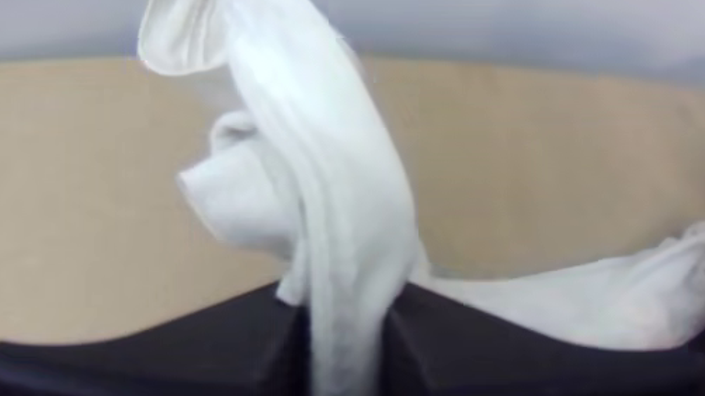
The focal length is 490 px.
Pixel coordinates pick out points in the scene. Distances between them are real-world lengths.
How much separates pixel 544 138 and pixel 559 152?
20 mm

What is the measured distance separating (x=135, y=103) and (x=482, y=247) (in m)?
0.30

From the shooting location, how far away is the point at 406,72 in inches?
16.95

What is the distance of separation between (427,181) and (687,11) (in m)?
0.43

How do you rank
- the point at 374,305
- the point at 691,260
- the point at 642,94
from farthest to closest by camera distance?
1. the point at 642,94
2. the point at 691,260
3. the point at 374,305

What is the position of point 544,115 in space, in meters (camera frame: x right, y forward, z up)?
(0.188, 0.443, 0.077)

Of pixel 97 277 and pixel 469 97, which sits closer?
pixel 97 277

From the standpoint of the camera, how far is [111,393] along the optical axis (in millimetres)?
38

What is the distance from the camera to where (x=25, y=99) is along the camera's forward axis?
1.122ft

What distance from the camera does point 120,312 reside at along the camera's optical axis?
0.954ft

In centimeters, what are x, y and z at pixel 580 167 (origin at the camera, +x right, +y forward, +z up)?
(21.6, 42.3, 2.5)

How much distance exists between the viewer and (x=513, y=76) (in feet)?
1.50

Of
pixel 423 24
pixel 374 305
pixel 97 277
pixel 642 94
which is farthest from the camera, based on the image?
pixel 642 94

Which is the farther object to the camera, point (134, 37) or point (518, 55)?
point (518, 55)

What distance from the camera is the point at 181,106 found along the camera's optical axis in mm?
369

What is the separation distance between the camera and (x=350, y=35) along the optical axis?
43.5 cm

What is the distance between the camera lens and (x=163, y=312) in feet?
0.98

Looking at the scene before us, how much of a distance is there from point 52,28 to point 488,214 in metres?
0.40

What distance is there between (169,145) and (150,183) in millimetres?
35

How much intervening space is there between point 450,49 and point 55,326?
1.427 feet

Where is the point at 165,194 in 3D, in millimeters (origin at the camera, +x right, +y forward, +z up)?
(-136, 334, 1)

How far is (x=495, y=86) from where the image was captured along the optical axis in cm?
44.5

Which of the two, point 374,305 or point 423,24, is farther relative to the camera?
point 423,24
